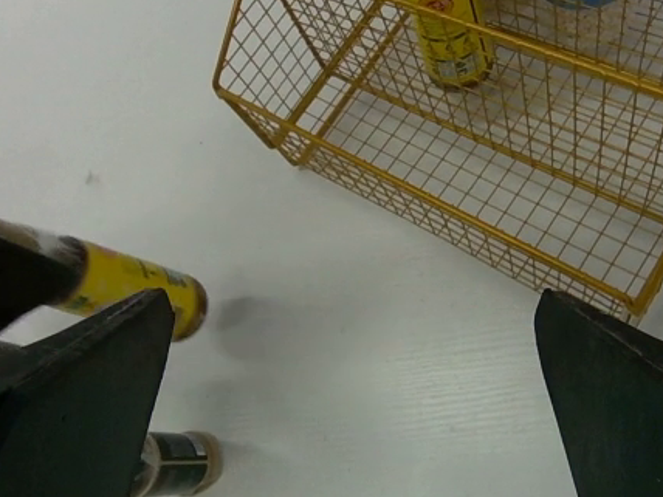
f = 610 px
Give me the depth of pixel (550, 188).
0.38m

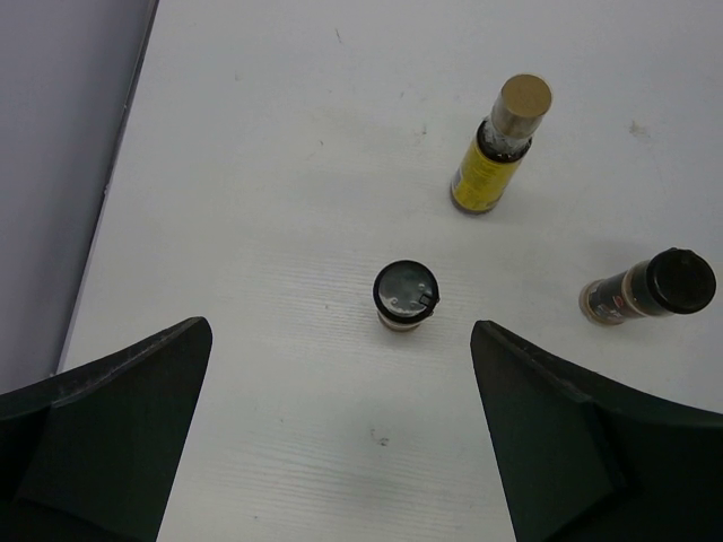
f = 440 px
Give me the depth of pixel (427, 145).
0.40m

